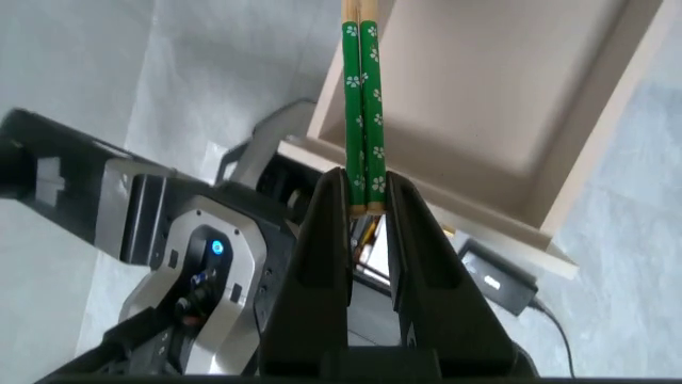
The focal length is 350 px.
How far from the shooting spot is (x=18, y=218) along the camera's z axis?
113.2 cm

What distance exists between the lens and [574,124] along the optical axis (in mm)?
487

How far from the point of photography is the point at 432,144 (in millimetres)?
598

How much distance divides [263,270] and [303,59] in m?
0.77

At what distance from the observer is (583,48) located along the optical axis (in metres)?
0.52

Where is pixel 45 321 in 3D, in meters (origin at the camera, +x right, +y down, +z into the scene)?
(-1.180, 0.528, 1.407)

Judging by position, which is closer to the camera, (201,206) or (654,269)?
(201,206)

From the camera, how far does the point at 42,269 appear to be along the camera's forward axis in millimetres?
1287

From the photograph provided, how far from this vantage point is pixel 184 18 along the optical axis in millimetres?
1132

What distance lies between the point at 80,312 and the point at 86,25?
4.020 ft

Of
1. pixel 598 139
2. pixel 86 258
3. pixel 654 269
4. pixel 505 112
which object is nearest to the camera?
pixel 598 139

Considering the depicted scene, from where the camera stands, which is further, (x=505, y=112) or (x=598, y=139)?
(x=505, y=112)

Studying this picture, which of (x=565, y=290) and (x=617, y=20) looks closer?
(x=617, y=20)

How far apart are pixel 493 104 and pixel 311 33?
2.112 ft

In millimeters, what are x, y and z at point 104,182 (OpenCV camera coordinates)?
(-326, -11, 488)

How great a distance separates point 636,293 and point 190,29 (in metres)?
1.48

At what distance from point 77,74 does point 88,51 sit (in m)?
0.07

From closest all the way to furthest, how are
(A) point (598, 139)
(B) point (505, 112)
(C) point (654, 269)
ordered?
(A) point (598, 139), (B) point (505, 112), (C) point (654, 269)

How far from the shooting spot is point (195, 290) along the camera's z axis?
467mm

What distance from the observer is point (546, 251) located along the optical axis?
15.88 inches

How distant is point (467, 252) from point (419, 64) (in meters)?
0.54

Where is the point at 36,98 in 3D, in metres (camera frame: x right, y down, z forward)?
(-0.836, -0.257, 0.969)

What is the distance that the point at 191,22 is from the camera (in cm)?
112.8
